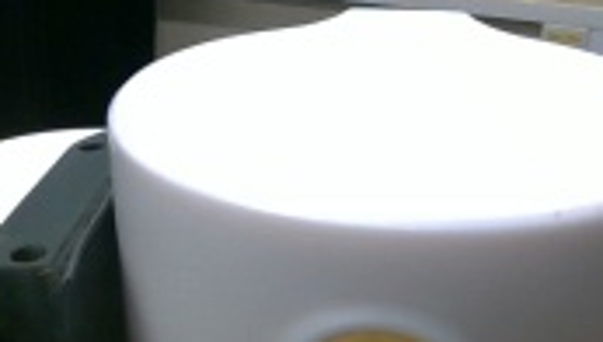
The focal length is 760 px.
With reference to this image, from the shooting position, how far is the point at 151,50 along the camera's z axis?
1.498m

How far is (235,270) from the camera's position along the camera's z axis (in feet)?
0.206

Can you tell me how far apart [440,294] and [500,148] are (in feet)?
0.052

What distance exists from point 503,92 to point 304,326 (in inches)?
1.33

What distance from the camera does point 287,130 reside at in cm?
7.0

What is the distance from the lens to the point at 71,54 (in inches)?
57.55

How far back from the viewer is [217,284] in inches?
2.53

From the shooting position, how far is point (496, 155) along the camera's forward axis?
0.215 feet

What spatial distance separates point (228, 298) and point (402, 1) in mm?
1488

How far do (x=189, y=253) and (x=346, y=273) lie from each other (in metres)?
0.015

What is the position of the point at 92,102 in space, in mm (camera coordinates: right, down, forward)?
(-409, -134, 1484)

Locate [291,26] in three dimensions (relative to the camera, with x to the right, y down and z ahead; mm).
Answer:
(-23, -318, 1650)

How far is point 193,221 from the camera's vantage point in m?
0.064

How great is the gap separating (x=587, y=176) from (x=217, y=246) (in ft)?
0.103

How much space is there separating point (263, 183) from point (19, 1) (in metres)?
1.488

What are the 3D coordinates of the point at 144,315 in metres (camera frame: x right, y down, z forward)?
(-0.015, 0.014, 0.075)

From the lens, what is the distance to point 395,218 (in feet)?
0.189

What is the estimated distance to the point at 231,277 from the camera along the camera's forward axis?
0.207 ft
